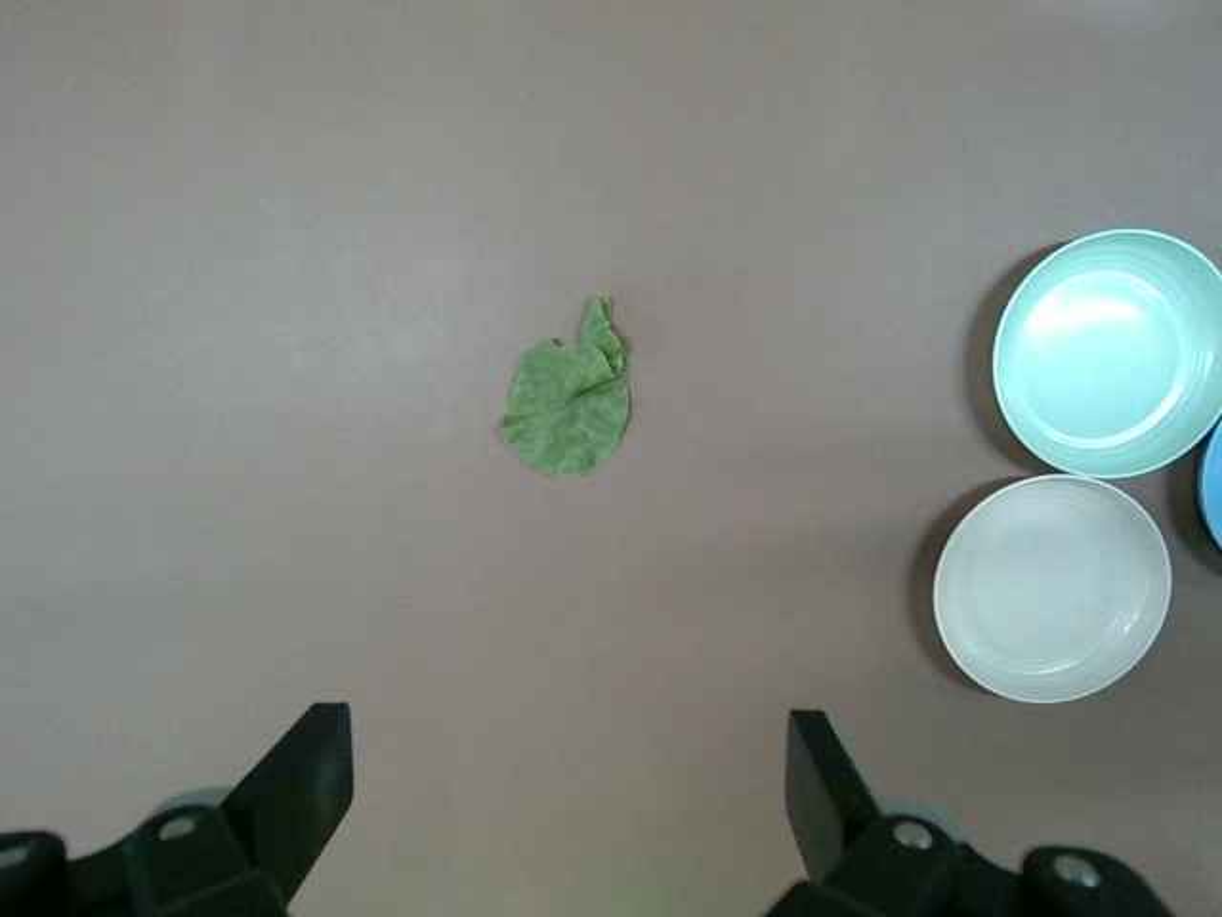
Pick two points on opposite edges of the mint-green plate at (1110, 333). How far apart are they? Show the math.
Real size ≈ 19.7 cm
Edge pixels: (1107, 232), (1107, 476)
Apparent size = 476 − 232 = 244 px
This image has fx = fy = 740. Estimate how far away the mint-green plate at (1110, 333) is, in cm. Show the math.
Depth = focal length × real size ÷ apparent size = 740 × 19.7 ÷ 244 = 59.7 cm
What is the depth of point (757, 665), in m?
0.653
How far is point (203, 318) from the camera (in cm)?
62.1
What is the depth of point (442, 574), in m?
0.646
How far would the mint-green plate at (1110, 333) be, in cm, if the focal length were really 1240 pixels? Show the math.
Depth = focal length × real size ÷ apparent size = 1240 × 19.7 ÷ 244 = 100.1 cm
